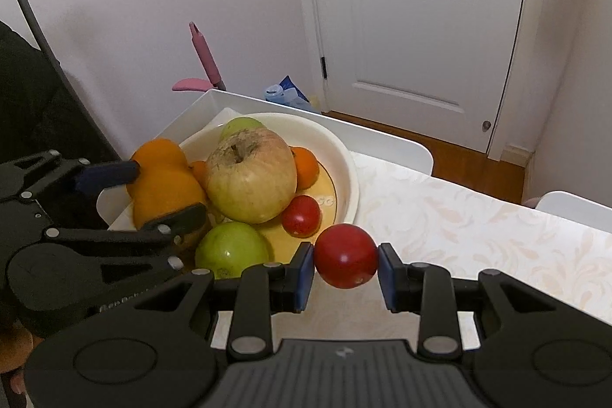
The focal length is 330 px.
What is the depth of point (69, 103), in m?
0.459
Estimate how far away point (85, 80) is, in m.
0.552
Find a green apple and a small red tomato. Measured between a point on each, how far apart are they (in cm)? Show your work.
Green apple: pixel (232, 252), depth ~ 20.7 cm
Small red tomato: pixel (345, 260), depth ~ 13.4 cm
Difference in the image plane ~ 7.7 cm
Depth difference = 20.7 - 13.4 = 7.3 cm
Total distance = sqrt(difference in the image plane**2 + depth difference**2) = sqrt(7.7**2 + 7.3**2) = 10.6 cm
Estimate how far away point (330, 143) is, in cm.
29.5
